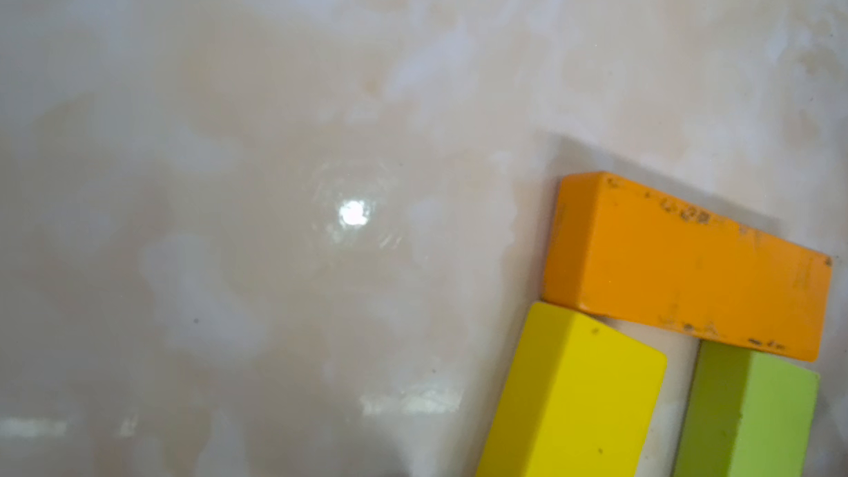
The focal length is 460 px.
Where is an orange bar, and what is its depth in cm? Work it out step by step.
Location: (657, 262)
Edge pixels: (675, 330), (702, 208)
Size in the image = sqrt((702 - 675)**2 + (330 - 208)**2) = 125 px
Actual size ~ 2.7 cm
Distance from the camera = focal length * actual size / size in the image = 460 * 2.7 / 125 = 9.9 cm
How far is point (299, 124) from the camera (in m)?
0.087
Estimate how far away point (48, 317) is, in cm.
7.3
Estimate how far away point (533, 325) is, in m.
0.104
